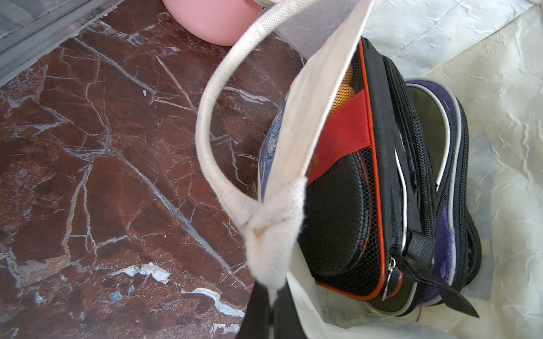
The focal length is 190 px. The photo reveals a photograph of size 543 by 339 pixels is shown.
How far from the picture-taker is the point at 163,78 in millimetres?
275

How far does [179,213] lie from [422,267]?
25.2 cm

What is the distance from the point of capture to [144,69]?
10.48 inches

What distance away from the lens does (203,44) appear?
0.323 m

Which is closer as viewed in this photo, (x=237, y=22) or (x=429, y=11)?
(x=429, y=11)

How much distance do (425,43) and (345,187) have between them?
0.625 feet

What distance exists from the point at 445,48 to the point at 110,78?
409 millimetres

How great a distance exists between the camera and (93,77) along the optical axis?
0.771 ft

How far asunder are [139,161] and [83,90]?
10.1 centimetres

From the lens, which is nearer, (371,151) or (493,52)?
(371,151)

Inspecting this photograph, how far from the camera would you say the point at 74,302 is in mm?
177

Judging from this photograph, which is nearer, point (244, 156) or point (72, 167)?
point (72, 167)

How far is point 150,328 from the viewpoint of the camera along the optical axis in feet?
0.644

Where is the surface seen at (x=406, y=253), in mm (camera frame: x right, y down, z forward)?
(109, 64, 151)

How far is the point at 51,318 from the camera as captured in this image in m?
0.168

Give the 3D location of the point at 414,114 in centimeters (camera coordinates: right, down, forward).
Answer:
(14.9, -5.2, 19.6)

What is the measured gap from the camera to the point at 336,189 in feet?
0.597

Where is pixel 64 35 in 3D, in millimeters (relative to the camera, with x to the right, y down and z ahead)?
(-256, -155, 235)

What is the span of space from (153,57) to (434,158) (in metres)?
0.380

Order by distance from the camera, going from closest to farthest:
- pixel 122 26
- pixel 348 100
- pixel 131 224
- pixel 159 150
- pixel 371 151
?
pixel 371 151
pixel 348 100
pixel 131 224
pixel 159 150
pixel 122 26

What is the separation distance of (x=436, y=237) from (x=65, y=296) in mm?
358

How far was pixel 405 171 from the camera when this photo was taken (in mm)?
172

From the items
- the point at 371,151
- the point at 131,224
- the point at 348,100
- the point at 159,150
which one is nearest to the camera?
the point at 371,151
